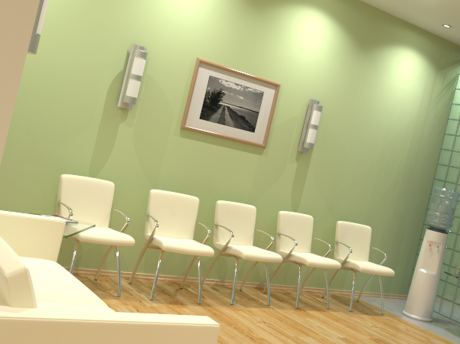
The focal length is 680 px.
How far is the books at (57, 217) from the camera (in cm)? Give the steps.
Edge pixels: (30, 213), (77, 224)
Real size ≈ 34.4 cm
Apparent size = sqrt((77 - 30)^2 + (224 - 213)^2) = 48 px
Depth = focal length * real size / apparent size = 680 * 34.4 / 48 = 487.3 cm
